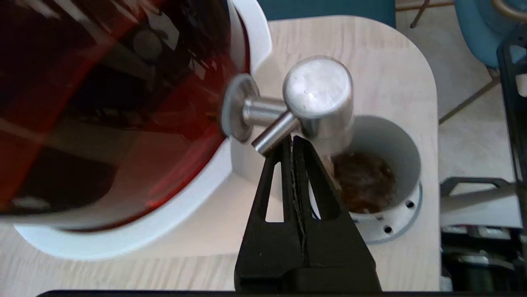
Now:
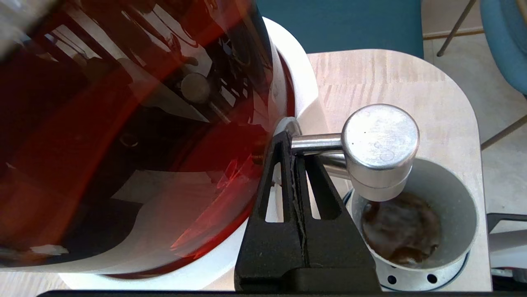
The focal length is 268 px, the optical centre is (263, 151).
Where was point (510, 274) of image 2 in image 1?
[465, 230]
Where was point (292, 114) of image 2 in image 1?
[247, 71]
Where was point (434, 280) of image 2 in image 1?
[389, 231]
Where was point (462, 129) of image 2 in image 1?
[423, 94]
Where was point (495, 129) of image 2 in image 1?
[459, 99]
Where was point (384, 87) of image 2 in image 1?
[352, 54]
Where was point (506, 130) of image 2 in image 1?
[468, 99]
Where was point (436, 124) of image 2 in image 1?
[400, 90]
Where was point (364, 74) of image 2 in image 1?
[334, 41]
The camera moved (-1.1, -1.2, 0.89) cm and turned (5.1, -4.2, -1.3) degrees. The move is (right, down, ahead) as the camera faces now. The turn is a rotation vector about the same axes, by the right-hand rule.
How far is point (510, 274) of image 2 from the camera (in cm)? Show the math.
Same point in image 1: (465, 230)
Lens distortion: small
Corrected for the turn = (465, 230) rotated by (-5.1, 4.2, 1.3) degrees = (503, 268)
Disparity in x = 503 - 510 = -7 px, too small to triangulate
Estimated depth: about 66.2 cm
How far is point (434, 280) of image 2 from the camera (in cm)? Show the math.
Same point in image 1: (389, 231)
Lens distortion: small
Corrected for the turn = (389, 231) rotated by (-5.1, 4.2, 1.3) degrees = (416, 265)
Disparity in x = 416 - 434 = -18 px
Pixels from centre = 416 - 263 = 153 px
Depth = (focal length * move right - pixels from centre * move ahead) / disparity = (268 * (-1.1) - 153 * 0.89) / (-18) = (-294.8 - 136.17) / (-18) = -430.97 / (-18) = 23.9 cm
